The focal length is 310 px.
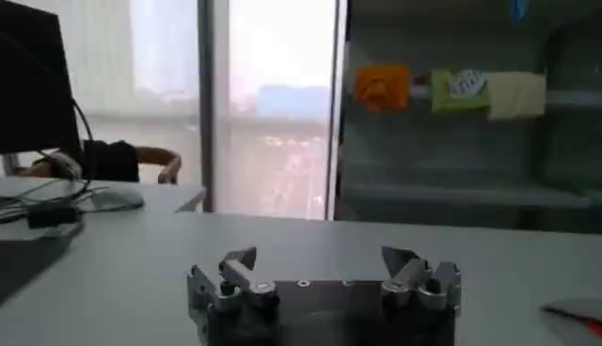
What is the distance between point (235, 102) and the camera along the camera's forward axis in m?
1.691

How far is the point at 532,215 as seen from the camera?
1.408m

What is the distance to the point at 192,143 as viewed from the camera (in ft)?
5.809

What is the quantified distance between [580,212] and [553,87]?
1.763 ft

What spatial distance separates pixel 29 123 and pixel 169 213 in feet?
1.378

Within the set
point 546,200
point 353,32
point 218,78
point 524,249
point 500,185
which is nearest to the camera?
point 524,249

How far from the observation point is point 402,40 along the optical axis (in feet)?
4.571

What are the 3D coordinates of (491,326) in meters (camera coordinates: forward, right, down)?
(0.321, 0.197, 0.156)

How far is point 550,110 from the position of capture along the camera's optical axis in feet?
4.283

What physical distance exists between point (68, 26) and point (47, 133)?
53.13 inches

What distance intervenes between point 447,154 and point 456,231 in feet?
3.254

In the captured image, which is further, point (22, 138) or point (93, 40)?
point (93, 40)

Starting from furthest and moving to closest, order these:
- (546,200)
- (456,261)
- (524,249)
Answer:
(546,200)
(524,249)
(456,261)

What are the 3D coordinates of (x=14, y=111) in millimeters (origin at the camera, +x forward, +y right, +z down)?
(672, -626, -143)

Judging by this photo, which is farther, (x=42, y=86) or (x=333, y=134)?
(x=333, y=134)

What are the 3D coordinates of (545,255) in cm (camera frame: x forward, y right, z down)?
(48.9, 38.6, 12.5)

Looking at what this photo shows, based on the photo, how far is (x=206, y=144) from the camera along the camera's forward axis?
1741mm

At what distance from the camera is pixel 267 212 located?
5.892 feet

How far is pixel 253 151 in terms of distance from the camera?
5.695 ft

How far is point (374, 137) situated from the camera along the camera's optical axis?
57.36 inches

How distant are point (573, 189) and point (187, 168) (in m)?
1.827

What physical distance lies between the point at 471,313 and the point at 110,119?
198.5 cm

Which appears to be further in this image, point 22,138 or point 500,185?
point 500,185
